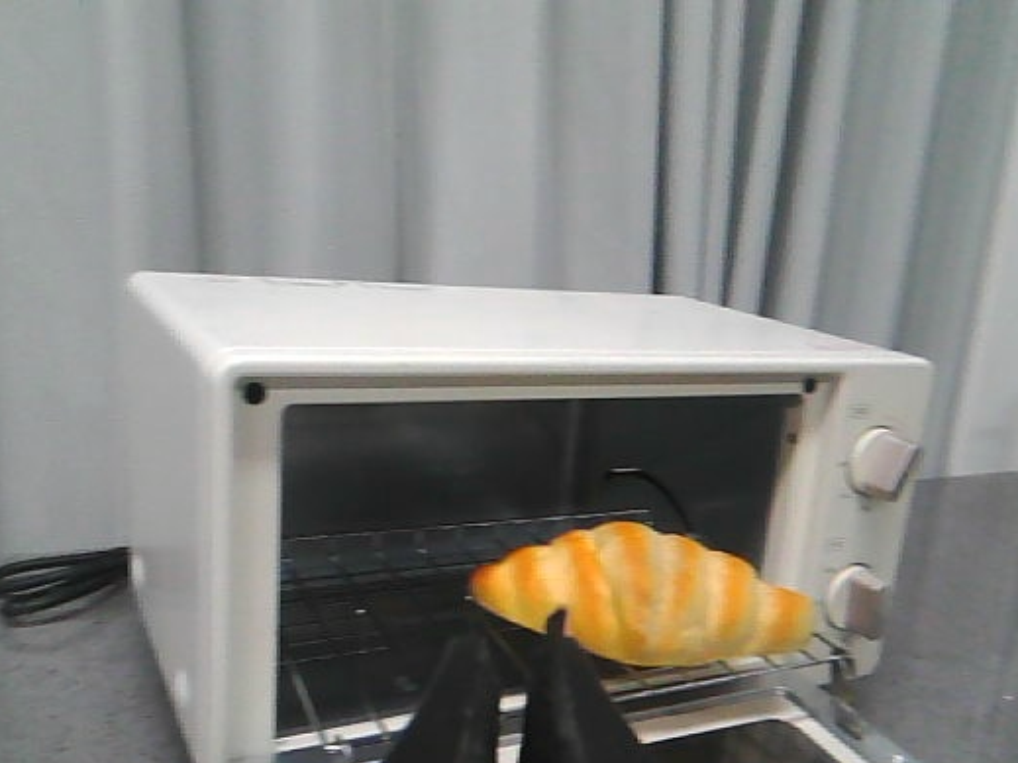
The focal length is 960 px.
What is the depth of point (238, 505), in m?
0.34
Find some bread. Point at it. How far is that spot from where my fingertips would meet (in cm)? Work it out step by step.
Where the fingertips would meet: pixel (513, 706), depth ≈ 11.6 cm
Bread: pixel (654, 599), depth ≈ 39.9 cm
Forward = object depth − fingertip depth = 39.9 − 11.6 = 28.3 cm
Right of the fingertips ≈ 5.7 cm
Down from the fingertips ≈ 3.6 cm
Total distance = √(forward² + right² + down²) = √(28.3² + 5.7² + 3.6²) = 29.1 cm
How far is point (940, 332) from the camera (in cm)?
100.9
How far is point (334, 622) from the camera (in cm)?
50.7
